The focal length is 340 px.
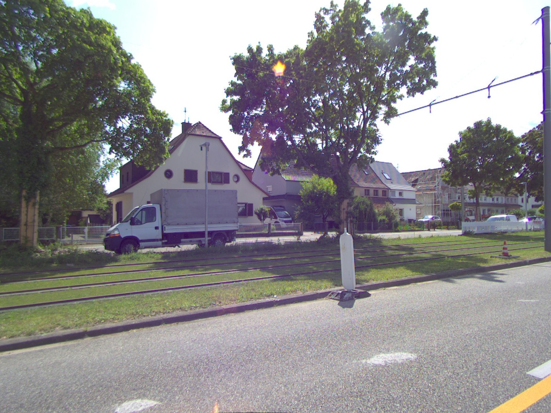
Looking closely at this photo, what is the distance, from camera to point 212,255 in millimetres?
12617

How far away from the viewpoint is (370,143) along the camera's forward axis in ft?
76.7

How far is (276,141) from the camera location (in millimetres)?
20725

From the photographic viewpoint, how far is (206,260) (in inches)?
452

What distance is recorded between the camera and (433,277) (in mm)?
8684

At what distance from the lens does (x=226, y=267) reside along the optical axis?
982cm

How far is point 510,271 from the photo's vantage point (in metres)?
9.68

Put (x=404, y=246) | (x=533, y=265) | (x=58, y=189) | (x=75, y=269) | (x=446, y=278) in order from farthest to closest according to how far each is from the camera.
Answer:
1. (x=58, y=189)
2. (x=404, y=246)
3. (x=533, y=265)
4. (x=75, y=269)
5. (x=446, y=278)

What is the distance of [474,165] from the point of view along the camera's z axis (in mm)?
32605

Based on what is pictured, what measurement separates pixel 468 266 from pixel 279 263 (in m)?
5.43

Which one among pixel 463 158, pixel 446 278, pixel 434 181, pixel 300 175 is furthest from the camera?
pixel 434 181

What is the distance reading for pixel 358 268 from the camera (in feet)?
31.7

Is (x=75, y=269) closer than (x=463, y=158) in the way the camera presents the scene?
Yes

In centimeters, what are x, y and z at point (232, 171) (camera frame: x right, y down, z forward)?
(-411, -323, 3233)

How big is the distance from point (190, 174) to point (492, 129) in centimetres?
2578

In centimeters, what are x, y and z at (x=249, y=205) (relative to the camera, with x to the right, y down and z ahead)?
(-263, -8, 3323)

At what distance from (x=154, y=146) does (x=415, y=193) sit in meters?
55.6

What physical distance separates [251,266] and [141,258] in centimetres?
425

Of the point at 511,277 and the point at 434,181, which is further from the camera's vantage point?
the point at 434,181

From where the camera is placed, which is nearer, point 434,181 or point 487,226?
point 487,226

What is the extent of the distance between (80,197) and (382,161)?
4889 centimetres

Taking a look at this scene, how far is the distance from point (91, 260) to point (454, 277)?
11.0 meters

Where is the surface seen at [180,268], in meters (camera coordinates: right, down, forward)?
(-2.81, 1.75, 9.85)
